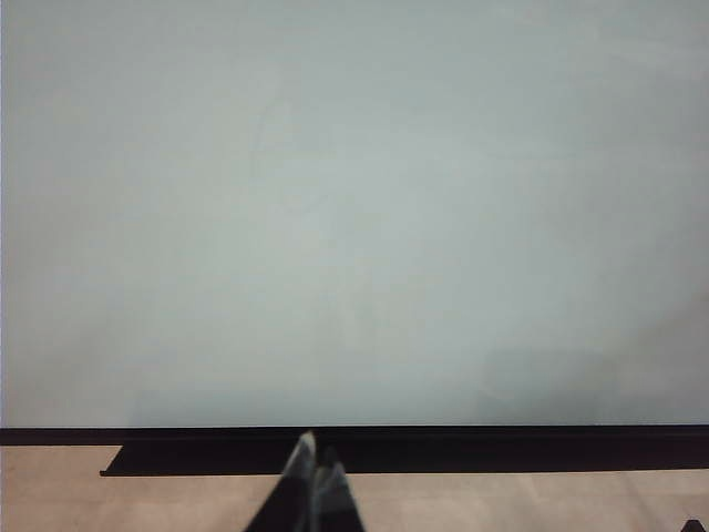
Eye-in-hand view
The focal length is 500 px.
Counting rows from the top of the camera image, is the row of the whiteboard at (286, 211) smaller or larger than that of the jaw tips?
smaller
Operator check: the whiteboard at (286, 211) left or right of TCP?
left
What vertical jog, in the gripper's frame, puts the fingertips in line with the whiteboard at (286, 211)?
down by 9.2 cm
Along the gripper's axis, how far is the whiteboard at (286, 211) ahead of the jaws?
about 34.6 cm
